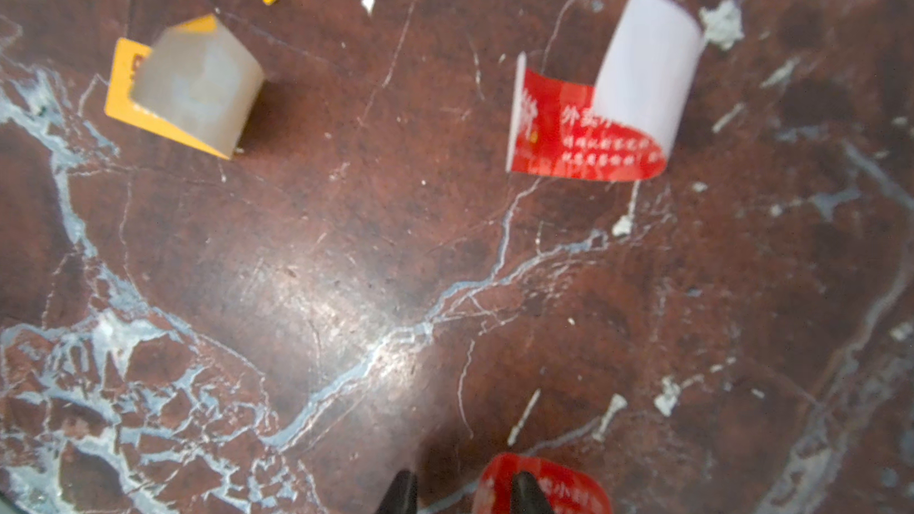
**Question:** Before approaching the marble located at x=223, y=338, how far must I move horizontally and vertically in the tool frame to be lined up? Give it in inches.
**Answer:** left by 2.7 in; up by 1.0 in

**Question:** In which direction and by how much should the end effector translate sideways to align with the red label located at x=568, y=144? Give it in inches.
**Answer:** right by 1.0 in

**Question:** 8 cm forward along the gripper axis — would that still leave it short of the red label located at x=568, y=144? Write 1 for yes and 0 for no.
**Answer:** 0

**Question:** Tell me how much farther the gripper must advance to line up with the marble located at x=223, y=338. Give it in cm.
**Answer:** 2.4 cm

